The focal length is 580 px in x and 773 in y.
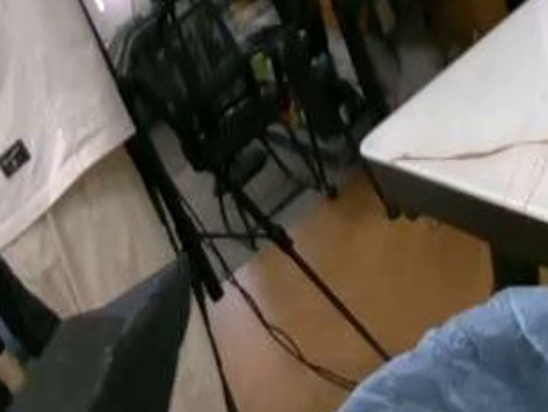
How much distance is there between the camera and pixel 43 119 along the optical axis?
3.346ft

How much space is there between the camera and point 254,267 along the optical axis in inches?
104.15

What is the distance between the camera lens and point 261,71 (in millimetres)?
3120

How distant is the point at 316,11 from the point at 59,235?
1.361 metres

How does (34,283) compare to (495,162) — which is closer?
(495,162)

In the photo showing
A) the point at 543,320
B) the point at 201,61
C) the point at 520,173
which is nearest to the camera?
the point at 543,320

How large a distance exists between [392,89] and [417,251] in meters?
0.432

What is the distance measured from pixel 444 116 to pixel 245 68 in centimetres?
271.4

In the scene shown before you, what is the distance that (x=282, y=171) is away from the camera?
3.089m

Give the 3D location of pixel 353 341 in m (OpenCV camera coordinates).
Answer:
(0.256, 0.323, 1.788)

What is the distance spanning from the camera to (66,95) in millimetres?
1021

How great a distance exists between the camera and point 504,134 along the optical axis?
43.4 cm

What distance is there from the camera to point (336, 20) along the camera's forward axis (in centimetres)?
206.4

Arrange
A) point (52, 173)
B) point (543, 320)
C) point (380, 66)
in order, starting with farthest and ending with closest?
point (380, 66), point (52, 173), point (543, 320)

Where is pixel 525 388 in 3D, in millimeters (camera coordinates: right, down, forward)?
(109, 59, 235)

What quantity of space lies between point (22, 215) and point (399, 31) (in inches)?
54.71

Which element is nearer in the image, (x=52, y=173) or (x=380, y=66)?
(x=52, y=173)

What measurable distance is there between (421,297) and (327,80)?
2.425 ft

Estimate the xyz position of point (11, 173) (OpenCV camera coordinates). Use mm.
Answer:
(-444, -39, 1029)

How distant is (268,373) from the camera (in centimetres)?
195.4

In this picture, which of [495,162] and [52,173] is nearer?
[495,162]

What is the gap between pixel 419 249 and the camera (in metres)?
1.984

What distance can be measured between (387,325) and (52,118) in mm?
1108
